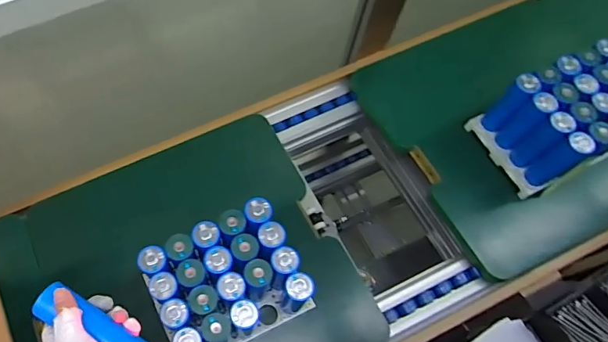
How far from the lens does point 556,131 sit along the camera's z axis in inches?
30.85

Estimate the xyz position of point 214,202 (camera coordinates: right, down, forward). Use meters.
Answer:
(-0.196, 0.068, 0.935)

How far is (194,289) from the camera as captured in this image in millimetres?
582

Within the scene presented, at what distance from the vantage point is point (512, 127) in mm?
871

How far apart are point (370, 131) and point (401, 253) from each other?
48.2cm

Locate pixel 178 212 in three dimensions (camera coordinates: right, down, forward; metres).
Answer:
(-0.279, 0.092, 0.937)

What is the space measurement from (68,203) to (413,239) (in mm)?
949

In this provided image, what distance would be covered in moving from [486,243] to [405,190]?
0.739 feet

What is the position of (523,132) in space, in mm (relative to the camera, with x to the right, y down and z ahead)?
(380, -64, 854)

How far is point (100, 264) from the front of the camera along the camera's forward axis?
85.9cm

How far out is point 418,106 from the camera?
955 mm

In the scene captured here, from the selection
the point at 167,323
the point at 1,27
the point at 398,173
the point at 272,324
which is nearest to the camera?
the point at 1,27

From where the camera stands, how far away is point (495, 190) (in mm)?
893

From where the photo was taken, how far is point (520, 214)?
0.869 m

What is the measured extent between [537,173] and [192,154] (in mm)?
658

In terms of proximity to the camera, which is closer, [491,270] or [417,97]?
[491,270]

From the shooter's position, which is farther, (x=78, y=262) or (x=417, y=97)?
(x=417, y=97)

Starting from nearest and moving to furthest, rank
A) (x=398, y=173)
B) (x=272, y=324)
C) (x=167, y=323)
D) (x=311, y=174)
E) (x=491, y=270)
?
1. (x=167, y=323)
2. (x=272, y=324)
3. (x=491, y=270)
4. (x=398, y=173)
5. (x=311, y=174)

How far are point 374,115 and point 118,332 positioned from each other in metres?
0.730

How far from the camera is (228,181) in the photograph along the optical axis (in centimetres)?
92.6

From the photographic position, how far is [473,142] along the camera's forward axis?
92.4 cm

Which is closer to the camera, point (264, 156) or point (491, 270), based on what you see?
point (491, 270)

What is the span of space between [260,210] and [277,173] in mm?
248
